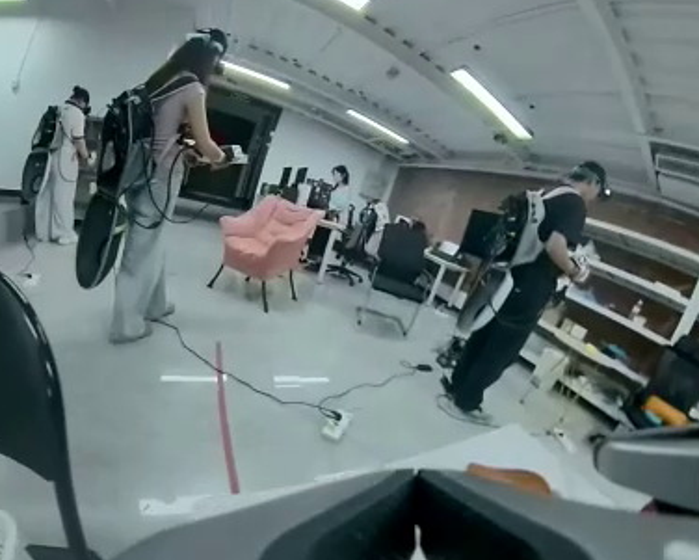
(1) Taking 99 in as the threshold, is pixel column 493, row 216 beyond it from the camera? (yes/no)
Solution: yes
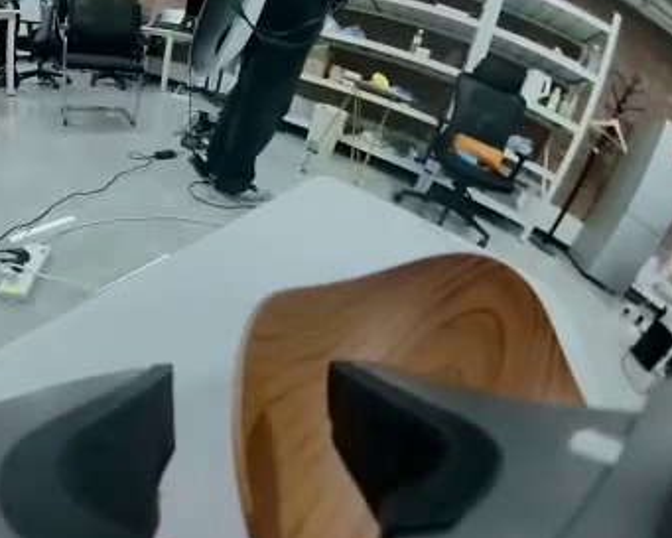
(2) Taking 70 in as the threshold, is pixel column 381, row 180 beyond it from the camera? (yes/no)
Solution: yes
